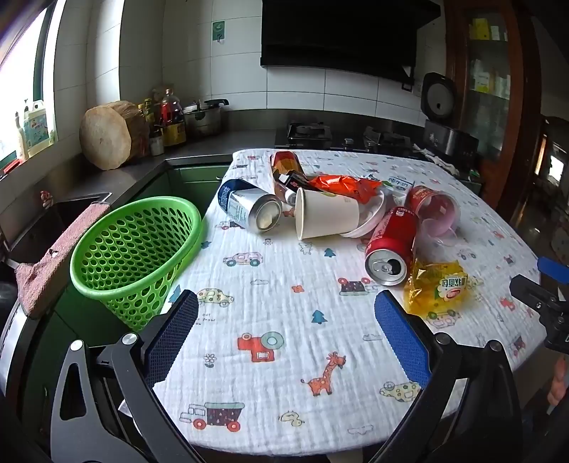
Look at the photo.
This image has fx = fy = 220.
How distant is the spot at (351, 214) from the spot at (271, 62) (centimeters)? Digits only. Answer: 107.1
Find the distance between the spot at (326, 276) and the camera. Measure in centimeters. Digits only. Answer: 26.9
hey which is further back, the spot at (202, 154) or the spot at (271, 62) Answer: spot at (271, 62)
